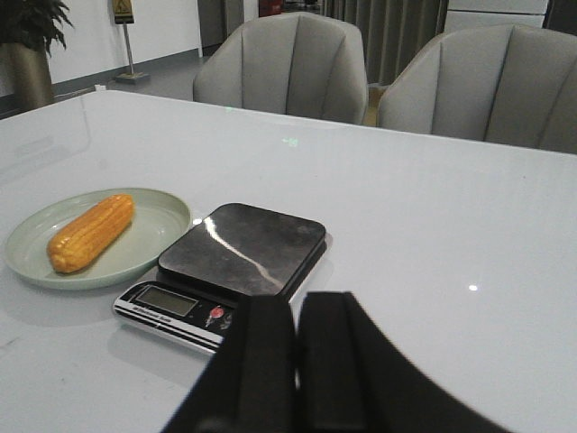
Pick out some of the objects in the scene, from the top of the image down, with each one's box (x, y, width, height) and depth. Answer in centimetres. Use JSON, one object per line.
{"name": "beige upholstered chair", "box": [193, 13, 175, 111], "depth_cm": 122.8}
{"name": "beige upholstered chair", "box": [378, 24, 199, 129], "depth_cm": 102.7}
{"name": "pale green plate", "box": [5, 189, 187, 101], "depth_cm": 55.8}
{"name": "orange corn cob", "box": [47, 194, 87, 79], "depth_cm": 45.4}
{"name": "black digital scale", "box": [113, 204, 213, 150], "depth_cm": 41.4}

